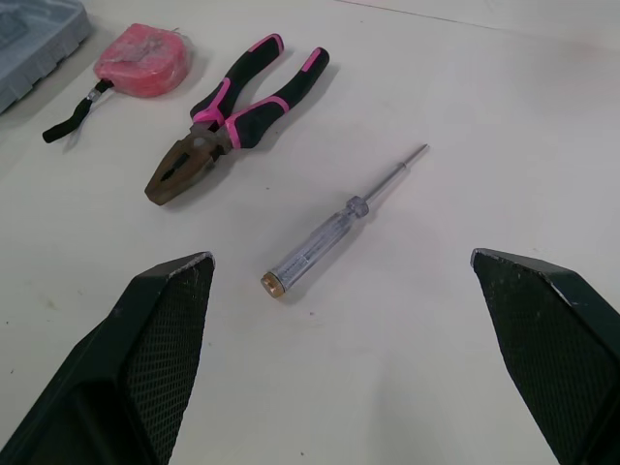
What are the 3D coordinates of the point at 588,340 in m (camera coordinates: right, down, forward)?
(0.045, 0.017, 0.061)

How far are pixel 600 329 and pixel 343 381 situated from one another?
0.389 ft

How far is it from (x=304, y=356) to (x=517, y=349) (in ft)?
0.347

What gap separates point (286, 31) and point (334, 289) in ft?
0.714

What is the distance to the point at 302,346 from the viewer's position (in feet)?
0.569

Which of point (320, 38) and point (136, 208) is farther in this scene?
point (320, 38)

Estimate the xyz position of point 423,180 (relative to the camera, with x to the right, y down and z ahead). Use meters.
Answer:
(0.065, -0.031, 0.219)

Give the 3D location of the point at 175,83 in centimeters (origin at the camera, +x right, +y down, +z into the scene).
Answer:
(-9.5, -10.6, 26.7)

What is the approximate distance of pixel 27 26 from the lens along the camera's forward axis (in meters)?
0.308

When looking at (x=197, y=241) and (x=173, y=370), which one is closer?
(x=173, y=370)

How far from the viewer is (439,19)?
0.300 metres

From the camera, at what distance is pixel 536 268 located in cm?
7.7

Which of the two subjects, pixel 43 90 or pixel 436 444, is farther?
pixel 43 90

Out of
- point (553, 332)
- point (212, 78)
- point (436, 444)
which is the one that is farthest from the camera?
point (212, 78)

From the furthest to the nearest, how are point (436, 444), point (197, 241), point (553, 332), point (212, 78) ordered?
point (212, 78)
point (197, 241)
point (436, 444)
point (553, 332)

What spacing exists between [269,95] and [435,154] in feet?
0.384

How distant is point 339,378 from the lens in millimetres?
165

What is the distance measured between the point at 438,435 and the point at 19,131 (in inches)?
11.97

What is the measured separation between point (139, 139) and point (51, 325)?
123 millimetres

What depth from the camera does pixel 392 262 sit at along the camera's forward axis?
19.4cm

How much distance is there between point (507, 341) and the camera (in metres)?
0.086

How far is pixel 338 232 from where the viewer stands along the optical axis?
19.8 centimetres

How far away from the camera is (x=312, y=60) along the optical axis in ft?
0.850
